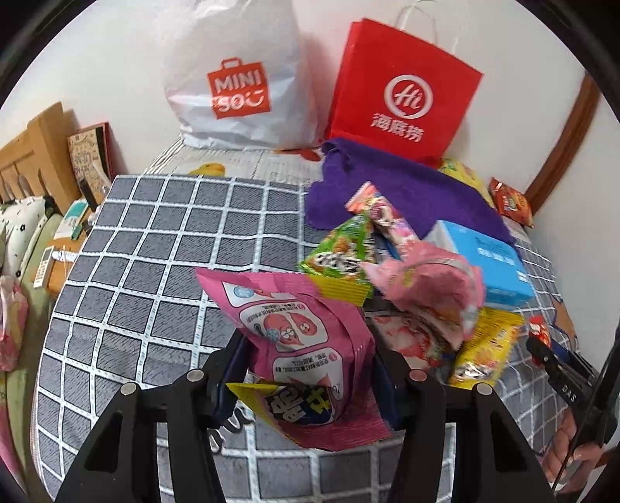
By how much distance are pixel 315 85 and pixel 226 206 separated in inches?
13.21

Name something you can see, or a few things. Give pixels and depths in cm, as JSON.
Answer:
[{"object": "grid-pattern bed cover", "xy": [154, 240], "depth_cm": 21.0}, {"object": "pink snack bag", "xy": [305, 341], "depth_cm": 7.8}]

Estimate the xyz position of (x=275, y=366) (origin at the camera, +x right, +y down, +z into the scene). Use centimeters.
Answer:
(-1.1, 3.6, 8.2)

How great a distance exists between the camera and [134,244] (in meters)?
0.20

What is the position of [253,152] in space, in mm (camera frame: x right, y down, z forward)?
(-87, -192, 354)

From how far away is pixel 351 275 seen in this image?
0.668 ft

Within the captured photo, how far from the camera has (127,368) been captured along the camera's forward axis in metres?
0.13

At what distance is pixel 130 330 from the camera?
0.483 feet

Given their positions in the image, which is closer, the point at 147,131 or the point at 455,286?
the point at 455,286

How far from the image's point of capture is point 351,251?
203 mm

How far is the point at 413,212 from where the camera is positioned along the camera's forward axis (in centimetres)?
32.6

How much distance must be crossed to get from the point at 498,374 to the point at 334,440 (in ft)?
0.57

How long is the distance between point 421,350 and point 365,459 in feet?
0.32

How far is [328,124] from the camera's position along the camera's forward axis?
383 mm

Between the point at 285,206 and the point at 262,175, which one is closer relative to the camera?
the point at 285,206

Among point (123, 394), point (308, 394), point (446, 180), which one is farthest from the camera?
point (446, 180)

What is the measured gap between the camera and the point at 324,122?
16.57 inches

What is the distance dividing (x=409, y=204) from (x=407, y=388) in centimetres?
32.9
